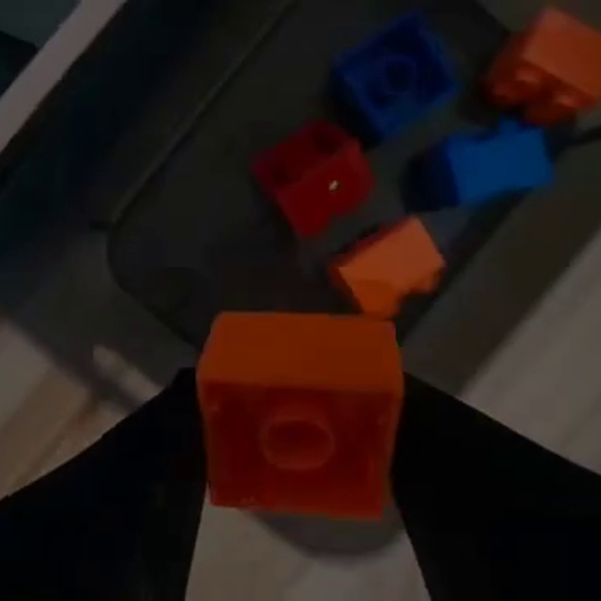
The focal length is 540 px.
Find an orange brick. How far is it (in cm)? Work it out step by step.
Position in the image: (299, 369)
Edge pixels: (200, 409), (397, 418)
Size in pixels = √((397 − 200)² + (418 − 409)²) = 197 px
Real size ≈ 3.2 cm
Distance = focal length × real size / size in pixels = 540 × 3.2 / 197 = 8.8 cm
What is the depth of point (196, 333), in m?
0.218
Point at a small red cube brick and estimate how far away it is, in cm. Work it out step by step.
Position in the image: (313, 172)
Edge pixels: (277, 202), (359, 148)
Size in pixels = √((359 − 277)² + (202 − 148)²) = 98 px
Real size ≈ 3.2 cm
Distance = focal length × real size / size in pixels = 540 × 3.2 / 98 = 17.6 cm
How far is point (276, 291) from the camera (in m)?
0.216
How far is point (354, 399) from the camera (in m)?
0.085
